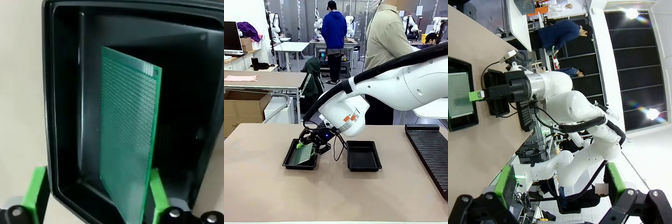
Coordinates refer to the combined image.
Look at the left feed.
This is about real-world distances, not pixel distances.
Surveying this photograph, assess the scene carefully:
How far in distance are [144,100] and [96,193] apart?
13.3 cm

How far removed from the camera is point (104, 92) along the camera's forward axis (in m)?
0.191

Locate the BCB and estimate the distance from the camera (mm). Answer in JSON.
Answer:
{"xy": [129, 139], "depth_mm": 163}

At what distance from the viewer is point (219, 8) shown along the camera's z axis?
0.306 ft

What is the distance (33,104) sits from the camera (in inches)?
10.64

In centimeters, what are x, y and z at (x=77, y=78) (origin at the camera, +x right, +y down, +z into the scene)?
(-2.8, -2.8, 20.4)

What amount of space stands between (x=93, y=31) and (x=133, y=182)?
114mm

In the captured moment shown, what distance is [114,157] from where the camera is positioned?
19.1 cm

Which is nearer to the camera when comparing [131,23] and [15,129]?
[131,23]

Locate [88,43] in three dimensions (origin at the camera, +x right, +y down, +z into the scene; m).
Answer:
(-0.018, -0.054, 0.189)

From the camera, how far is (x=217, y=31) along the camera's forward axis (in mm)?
124

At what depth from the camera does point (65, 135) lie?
21.6 centimetres

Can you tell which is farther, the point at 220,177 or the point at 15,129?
the point at 15,129

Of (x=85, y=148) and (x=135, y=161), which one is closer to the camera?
(x=135, y=161)

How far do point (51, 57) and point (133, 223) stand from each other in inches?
5.46

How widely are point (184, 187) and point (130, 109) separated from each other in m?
0.068

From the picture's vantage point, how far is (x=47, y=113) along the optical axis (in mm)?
199

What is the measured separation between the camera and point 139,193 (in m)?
0.158
